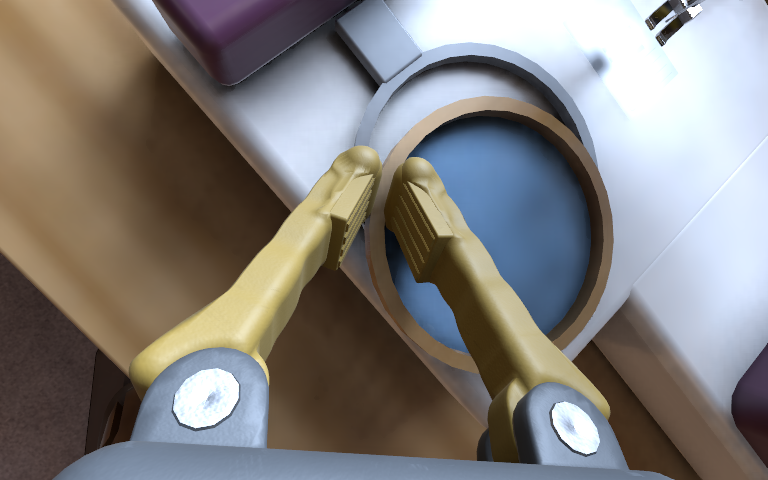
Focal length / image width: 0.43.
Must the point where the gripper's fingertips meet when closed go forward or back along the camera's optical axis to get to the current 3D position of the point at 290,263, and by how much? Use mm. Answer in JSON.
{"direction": "back", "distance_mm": 54}

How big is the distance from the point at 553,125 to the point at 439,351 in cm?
11.3

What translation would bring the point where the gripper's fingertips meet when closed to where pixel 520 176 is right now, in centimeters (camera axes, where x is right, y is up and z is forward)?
(6.4, 0.8, 2.5)

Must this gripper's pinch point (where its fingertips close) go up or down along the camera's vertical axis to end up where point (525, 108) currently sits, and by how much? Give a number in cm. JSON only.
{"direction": "up", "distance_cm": 3.6}

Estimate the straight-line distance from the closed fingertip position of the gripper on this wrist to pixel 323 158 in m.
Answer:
0.05

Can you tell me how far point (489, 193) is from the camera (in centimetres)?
15.5

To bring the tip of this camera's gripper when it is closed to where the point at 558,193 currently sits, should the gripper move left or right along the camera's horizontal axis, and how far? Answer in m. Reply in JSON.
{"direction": "right", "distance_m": 0.084}

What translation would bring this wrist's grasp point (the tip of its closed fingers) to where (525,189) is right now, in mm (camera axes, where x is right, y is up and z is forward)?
(66, 2, 26)

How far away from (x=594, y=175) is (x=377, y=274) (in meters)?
0.11

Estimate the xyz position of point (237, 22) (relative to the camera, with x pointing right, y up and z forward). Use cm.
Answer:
(-5.3, 7.8, 12.4)

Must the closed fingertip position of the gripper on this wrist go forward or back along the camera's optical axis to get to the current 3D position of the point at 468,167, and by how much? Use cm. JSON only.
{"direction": "forward", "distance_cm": 1.8}

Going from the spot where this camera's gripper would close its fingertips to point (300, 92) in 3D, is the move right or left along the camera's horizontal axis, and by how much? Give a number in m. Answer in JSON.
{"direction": "left", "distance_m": 0.040}

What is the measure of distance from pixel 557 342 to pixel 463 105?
0.369 feet

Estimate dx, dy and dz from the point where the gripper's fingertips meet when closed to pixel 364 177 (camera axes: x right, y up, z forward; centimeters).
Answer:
(-0.6, -0.1, -2.1)

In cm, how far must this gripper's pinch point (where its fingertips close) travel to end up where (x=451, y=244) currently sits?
4.5

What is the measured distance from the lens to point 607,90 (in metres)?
0.20

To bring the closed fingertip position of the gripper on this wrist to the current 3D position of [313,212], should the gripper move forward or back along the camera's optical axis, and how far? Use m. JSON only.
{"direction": "back", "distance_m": 0.039}

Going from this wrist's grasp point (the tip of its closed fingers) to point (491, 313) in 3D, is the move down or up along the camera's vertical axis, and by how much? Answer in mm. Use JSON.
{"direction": "down", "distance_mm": 40}

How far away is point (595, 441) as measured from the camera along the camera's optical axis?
6.2cm

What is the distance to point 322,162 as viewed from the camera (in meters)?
0.17
